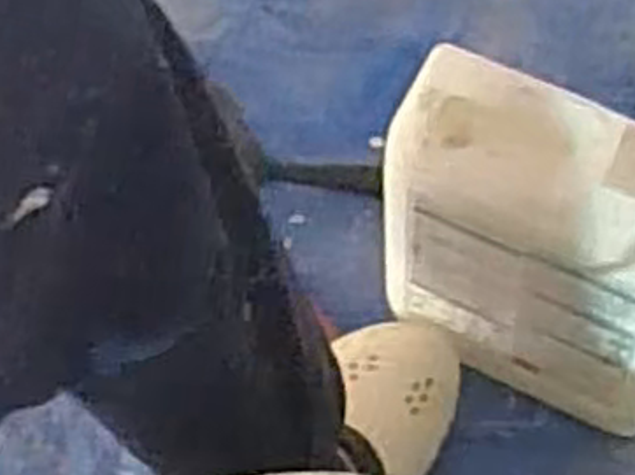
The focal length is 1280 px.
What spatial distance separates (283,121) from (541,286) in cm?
35.6

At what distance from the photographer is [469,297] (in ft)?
2.81

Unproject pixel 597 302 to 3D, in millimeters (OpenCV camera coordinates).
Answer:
(170, 40, 777)

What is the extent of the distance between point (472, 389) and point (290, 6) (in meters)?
0.41

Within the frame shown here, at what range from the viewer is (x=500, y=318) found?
0.85 metres

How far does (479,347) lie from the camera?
883 millimetres

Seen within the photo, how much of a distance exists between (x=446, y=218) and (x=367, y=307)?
8.49 inches

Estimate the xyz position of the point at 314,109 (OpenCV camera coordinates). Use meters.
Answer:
(-0.002, -0.107, 1.090)

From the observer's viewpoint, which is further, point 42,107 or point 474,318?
point 474,318

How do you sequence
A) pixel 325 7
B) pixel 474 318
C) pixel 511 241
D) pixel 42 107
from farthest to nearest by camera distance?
pixel 325 7, pixel 474 318, pixel 511 241, pixel 42 107

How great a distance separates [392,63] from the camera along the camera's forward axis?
111.9cm

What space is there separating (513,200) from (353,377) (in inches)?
7.21

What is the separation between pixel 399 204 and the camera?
0.83m

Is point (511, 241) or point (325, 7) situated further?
point (325, 7)

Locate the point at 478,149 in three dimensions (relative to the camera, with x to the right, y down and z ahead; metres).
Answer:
(0.096, -0.052, 0.774)

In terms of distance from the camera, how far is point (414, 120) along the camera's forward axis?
30.96 inches

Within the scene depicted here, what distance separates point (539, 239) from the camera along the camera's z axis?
0.77 metres

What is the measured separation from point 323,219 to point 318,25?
0.21 meters

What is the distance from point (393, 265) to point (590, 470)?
200 millimetres

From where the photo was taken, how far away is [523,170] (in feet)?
2.51

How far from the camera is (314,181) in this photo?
1.02 metres

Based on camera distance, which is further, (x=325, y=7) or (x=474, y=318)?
(x=325, y=7)

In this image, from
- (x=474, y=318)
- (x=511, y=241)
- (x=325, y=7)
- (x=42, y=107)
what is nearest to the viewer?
(x=42, y=107)
